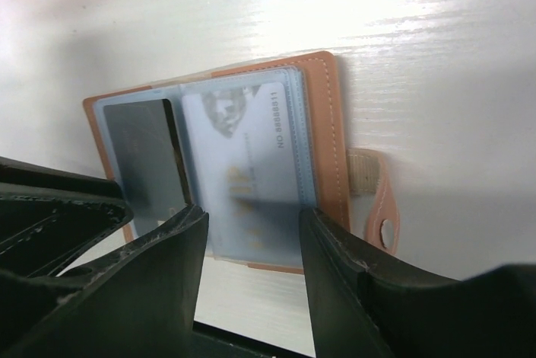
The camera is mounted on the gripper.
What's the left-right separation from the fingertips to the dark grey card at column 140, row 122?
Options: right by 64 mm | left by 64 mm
left by 64 mm
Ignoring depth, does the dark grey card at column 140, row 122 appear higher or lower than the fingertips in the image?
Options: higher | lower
higher
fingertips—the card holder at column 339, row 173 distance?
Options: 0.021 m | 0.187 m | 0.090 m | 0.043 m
0.043 m
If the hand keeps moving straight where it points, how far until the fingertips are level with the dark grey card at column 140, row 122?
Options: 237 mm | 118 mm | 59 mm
59 mm
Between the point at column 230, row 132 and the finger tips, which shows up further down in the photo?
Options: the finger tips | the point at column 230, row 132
the finger tips
